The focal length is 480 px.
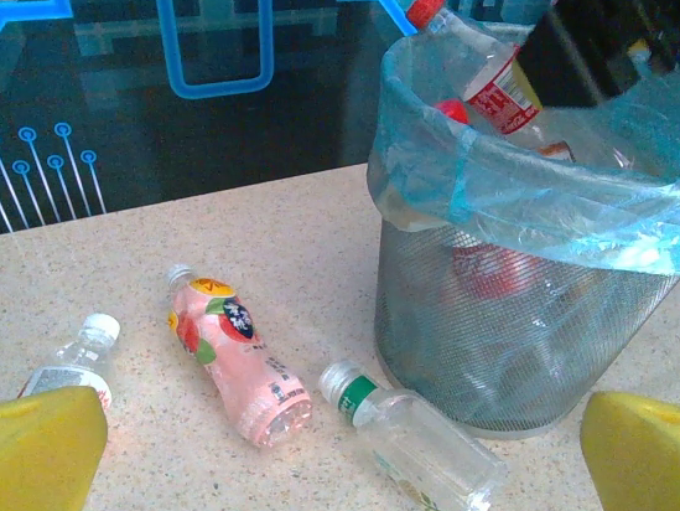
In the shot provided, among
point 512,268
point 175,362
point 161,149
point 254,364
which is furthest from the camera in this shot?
point 161,149

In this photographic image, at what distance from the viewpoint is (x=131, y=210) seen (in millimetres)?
644

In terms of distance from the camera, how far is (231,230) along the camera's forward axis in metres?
0.63

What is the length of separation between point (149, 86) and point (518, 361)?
0.50 m

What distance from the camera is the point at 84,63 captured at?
0.52 meters

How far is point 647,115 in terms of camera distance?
400 mm

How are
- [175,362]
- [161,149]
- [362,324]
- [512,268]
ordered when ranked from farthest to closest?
1. [161,149]
2. [362,324]
3. [175,362]
4. [512,268]

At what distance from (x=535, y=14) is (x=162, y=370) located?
73.8 centimetres

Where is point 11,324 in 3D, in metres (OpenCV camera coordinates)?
(-0.337, 0.071, 0.489)

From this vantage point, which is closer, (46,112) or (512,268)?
(512,268)

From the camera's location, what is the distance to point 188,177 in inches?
25.93

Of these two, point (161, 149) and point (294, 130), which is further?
point (294, 130)

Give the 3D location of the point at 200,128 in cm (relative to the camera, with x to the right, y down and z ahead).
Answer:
(-18.3, -16.6, 62.2)

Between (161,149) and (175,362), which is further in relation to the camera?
(161,149)

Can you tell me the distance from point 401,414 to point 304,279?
0.23 m

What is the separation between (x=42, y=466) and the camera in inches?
3.02

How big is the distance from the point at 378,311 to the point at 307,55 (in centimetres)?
36.7

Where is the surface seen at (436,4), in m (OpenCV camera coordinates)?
(0.075, -0.194, 0.366)

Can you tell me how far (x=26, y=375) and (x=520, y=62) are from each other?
490 millimetres

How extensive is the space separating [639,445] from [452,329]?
286 millimetres

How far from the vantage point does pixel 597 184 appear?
232mm

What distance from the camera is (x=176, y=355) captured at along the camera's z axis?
47.7 cm

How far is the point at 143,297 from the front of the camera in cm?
53.1
